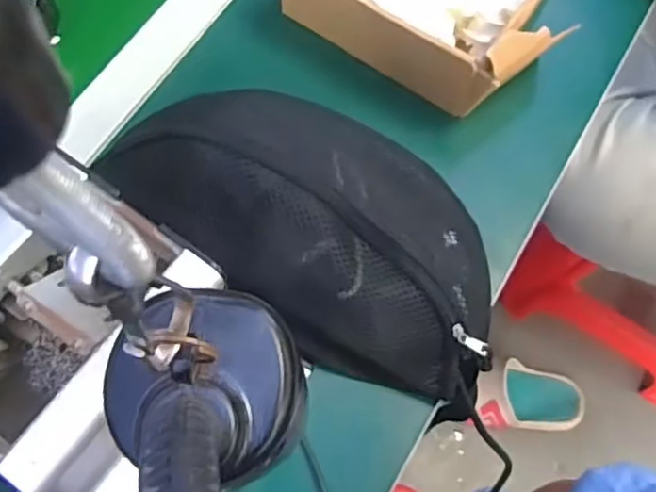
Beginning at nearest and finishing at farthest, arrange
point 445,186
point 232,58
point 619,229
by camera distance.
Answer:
1. point 445,186
2. point 232,58
3. point 619,229

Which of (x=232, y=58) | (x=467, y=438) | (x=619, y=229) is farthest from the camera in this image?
(x=467, y=438)

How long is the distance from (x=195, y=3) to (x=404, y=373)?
33.8 cm

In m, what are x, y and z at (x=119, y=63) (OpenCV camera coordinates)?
(-0.162, -0.141, 0.506)

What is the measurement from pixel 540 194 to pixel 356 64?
0.178 metres

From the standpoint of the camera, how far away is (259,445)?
4.60 inches

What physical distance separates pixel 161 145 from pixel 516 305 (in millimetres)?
962

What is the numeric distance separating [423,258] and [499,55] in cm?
15.6

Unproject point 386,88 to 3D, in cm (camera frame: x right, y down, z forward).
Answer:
(4.7, -12.7, 52.6)

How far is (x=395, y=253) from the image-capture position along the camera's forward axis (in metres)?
0.399

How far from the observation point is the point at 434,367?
1.369 feet

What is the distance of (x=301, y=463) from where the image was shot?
1.338 ft

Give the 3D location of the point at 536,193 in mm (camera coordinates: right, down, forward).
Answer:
(156, -39, 489)

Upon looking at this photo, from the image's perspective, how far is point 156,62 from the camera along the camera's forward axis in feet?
1.669

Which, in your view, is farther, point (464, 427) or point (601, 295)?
point (601, 295)

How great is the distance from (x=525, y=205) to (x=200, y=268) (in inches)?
10.87

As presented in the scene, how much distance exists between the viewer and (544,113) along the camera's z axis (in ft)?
1.707

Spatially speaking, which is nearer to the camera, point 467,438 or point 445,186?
point 445,186

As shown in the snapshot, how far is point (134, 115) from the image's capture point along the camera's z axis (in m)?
0.494

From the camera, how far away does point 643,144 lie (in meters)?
0.575

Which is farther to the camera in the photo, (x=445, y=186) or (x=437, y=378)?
(x=445, y=186)

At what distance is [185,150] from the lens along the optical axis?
1.351ft

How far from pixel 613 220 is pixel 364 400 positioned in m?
0.270
